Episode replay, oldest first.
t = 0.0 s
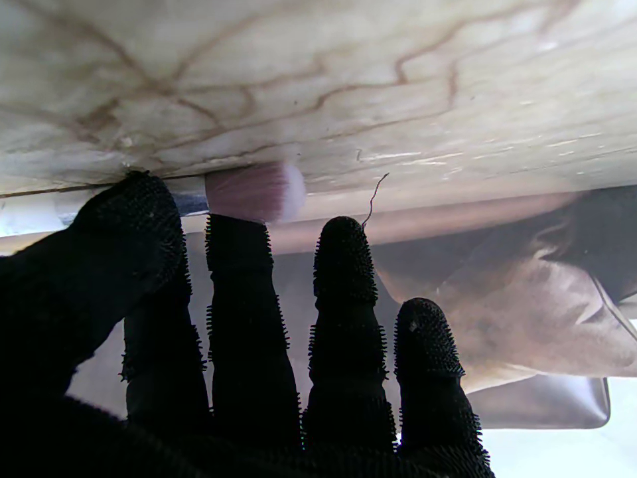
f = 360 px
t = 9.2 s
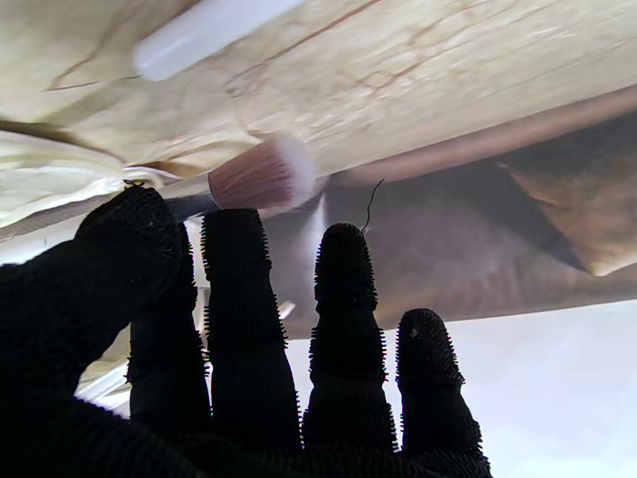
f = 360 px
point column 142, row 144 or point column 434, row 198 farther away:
point column 434, row 198
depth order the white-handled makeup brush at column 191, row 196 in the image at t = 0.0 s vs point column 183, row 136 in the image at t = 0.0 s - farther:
the white-handled makeup brush at column 191, row 196 in the image at t = 0.0 s
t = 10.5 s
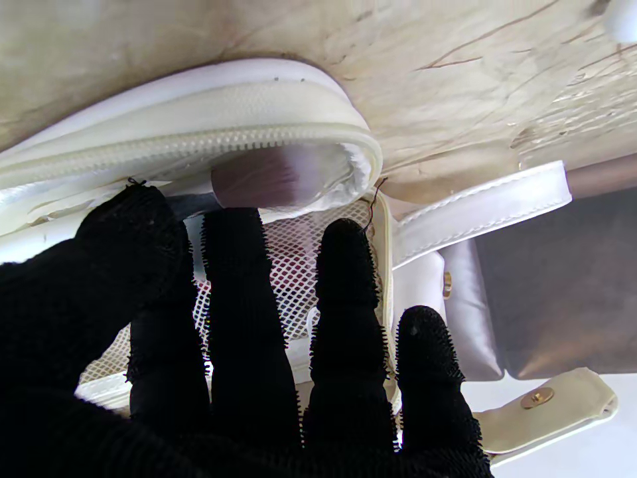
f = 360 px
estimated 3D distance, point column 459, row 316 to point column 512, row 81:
16 in
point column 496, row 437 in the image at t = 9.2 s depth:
17 in
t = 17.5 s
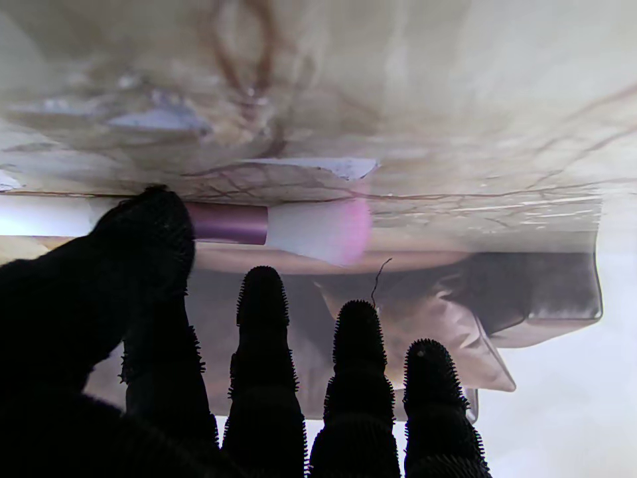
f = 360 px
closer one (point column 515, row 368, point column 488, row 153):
point column 488, row 153
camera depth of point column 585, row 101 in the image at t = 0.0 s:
3 in
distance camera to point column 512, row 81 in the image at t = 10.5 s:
5 in
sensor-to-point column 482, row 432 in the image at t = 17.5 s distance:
18 in
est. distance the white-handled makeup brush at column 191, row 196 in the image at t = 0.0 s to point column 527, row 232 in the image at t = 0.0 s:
14 in
